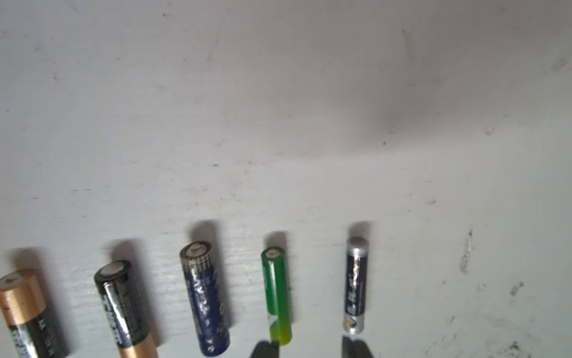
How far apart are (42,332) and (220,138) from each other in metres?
0.110

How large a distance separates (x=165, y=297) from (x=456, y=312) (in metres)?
0.137

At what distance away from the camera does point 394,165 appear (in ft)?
0.452

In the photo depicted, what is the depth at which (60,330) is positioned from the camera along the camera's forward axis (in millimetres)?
165

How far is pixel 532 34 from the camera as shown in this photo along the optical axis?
0.120 meters

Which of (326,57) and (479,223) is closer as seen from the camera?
(326,57)

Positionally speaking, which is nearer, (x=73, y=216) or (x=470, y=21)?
(x=470, y=21)

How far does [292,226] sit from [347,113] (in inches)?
1.98

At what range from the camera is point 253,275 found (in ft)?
0.509

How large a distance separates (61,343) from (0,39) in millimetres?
124

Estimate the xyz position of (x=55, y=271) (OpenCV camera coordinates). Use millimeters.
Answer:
(-99, 37, 154)

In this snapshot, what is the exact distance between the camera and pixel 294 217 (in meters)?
0.146

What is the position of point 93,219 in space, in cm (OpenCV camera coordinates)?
(-7.9, 1.5, 14.6)

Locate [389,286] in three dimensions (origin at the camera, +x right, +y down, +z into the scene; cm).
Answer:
(4.8, 4.6, 15.7)

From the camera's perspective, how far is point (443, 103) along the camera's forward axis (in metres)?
0.129

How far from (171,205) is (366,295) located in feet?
0.313

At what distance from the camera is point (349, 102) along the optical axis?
12.9cm

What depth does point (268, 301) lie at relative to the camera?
0.150 metres

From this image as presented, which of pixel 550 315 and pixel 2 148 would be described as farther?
pixel 550 315

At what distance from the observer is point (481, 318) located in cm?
16.4
